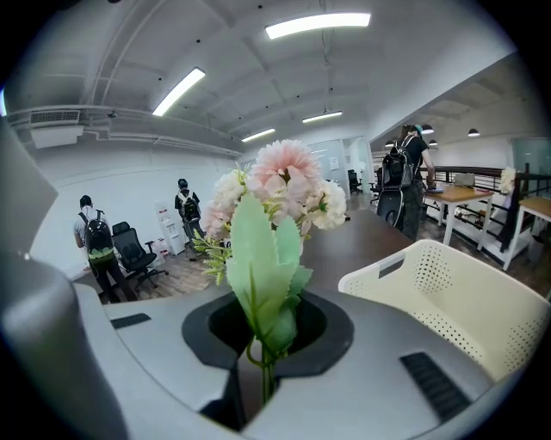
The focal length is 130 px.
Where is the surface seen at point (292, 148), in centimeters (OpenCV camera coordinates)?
(1.6, -5.6, 10.0)

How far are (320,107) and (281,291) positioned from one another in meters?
5.37

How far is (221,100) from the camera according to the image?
2.77 meters

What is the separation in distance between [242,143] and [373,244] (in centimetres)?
605.5

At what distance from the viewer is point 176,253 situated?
2.75 meters

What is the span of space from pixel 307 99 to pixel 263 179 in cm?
489.3

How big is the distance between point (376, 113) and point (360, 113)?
3.118 feet

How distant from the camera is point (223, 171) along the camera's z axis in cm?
482.5

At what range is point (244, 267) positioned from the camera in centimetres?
7.1

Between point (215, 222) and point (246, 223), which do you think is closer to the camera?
point (246, 223)

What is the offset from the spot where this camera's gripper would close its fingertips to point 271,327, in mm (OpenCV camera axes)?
(6, 19, -37)

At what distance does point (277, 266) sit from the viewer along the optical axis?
0.07 meters

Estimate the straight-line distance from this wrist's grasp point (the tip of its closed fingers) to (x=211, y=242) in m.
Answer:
0.06

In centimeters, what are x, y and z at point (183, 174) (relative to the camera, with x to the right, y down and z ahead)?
(-265.3, -123.5, 332.3)

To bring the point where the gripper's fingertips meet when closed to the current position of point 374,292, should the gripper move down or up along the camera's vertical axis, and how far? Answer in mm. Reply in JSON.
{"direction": "down", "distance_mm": 88}

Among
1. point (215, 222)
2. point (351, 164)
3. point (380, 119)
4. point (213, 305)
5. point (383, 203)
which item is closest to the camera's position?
point (213, 305)

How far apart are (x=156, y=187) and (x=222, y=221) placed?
3862 mm

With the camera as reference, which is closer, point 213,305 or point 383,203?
point 213,305

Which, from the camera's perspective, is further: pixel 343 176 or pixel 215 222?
pixel 343 176

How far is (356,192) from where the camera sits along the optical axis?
4.60 meters

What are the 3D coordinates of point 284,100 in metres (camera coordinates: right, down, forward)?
(0.353, -3.655, 3.304)

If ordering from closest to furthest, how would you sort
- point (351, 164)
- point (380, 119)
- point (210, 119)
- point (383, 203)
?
point (383, 203), point (380, 119), point (210, 119), point (351, 164)

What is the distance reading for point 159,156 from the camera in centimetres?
262.8

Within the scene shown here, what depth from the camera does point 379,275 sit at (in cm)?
18.0

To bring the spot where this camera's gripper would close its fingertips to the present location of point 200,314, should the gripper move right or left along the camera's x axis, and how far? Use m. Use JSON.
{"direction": "left", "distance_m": 0.033}

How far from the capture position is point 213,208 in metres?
0.12

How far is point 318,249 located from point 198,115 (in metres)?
4.83
